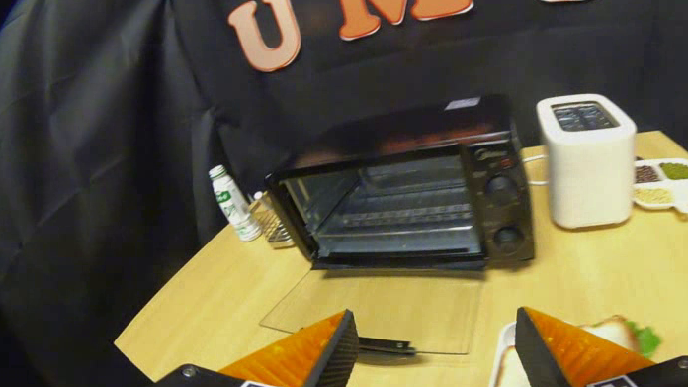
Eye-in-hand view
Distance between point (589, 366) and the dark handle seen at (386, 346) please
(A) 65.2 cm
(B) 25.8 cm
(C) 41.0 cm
(B)
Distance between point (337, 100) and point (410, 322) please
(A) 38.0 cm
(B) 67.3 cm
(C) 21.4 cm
(B)
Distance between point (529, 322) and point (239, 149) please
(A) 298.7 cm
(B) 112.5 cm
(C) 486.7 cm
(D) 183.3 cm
(B)
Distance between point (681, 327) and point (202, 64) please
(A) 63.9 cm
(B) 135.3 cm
(B)
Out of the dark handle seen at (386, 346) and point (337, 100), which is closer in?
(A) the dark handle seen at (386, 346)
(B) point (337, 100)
(A)
